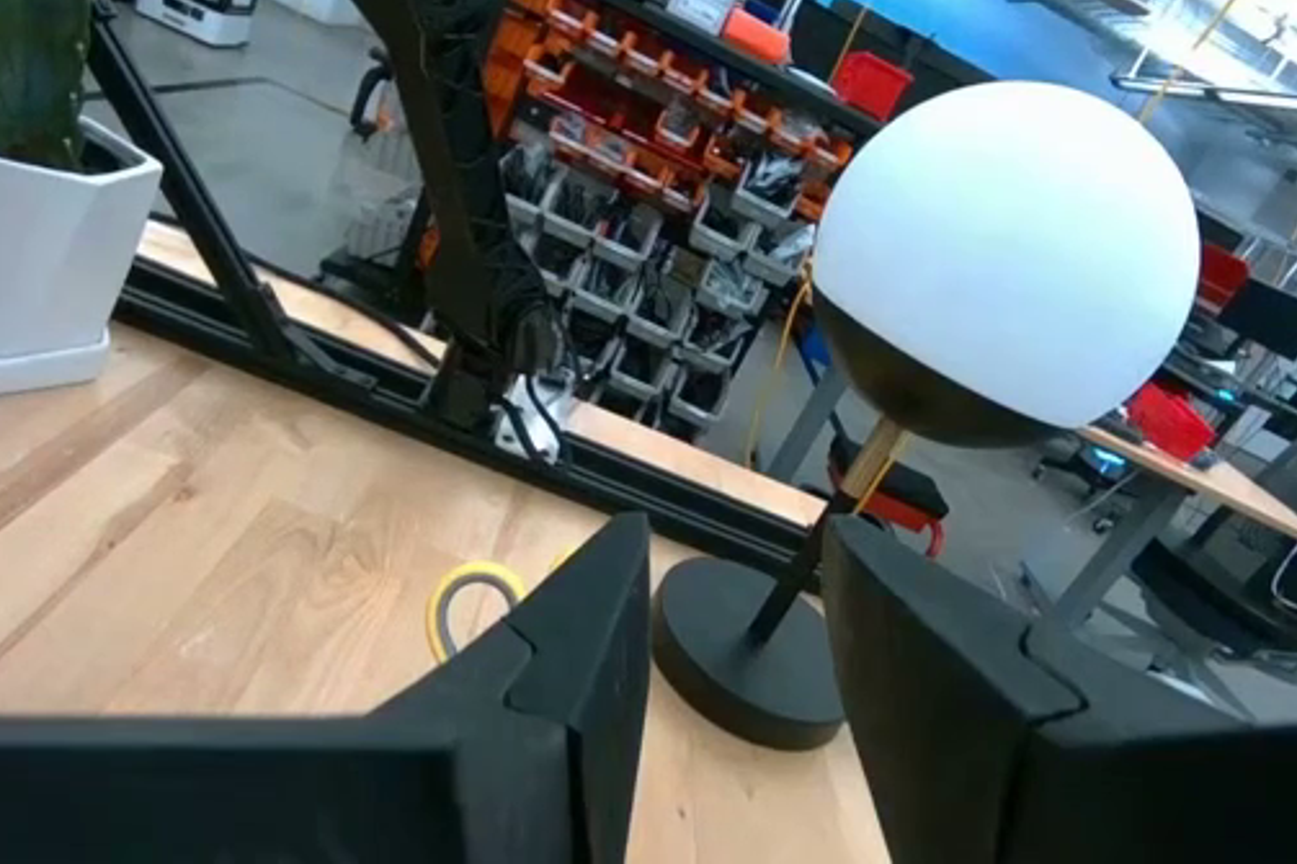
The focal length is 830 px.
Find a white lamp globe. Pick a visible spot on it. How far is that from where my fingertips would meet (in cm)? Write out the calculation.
Where the fingertips would meet: at (731, 546), depth ≈ 10.9 cm
White lamp globe: at (1004, 256), depth ≈ 39.8 cm
Ahead = object depth - fingertip depth = 39.8 - 10.9 = 28.9 cm
Right of the fingertips ≈ 16.0 cm
Down from the fingertips ≈ -9.0 cm
Total distance = √(ahead² + right² + down²) = √(28.9² + 16.0² + (-9.0)²) = 34.2 cm
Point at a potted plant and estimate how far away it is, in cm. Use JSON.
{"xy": [3, 192], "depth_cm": 42.5}
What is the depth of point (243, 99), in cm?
413.7
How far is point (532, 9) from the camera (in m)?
2.122
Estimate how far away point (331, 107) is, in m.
4.504
